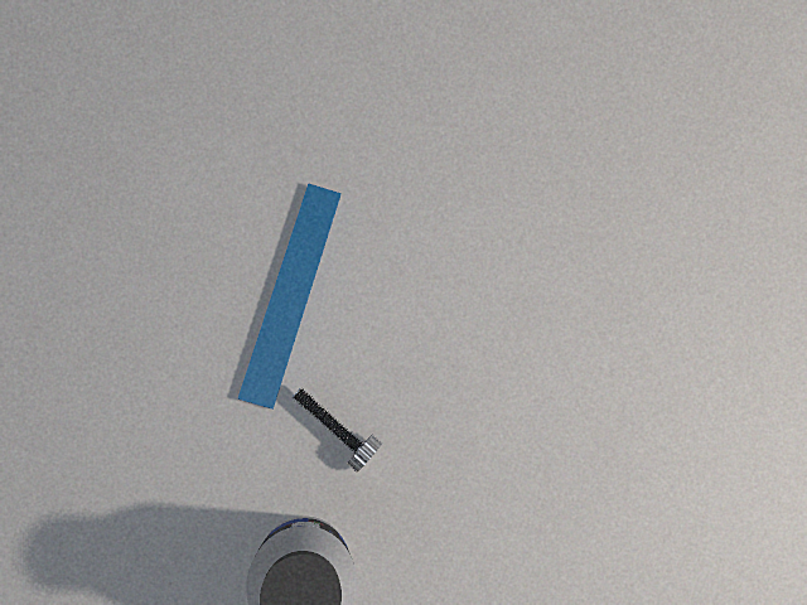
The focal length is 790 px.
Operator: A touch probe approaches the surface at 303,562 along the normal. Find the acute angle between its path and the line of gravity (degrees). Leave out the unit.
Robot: 1
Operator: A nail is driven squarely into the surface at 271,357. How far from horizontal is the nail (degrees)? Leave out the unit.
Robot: 90
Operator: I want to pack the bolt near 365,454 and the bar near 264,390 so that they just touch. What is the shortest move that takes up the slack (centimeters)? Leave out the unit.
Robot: 0.8
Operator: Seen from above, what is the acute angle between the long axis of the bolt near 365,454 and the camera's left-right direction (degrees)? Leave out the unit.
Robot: 41
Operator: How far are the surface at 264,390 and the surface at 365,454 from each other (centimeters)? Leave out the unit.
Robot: 6.0
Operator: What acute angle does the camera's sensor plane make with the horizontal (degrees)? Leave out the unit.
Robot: 13
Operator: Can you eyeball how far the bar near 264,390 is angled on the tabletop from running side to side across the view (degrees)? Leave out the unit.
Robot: 74
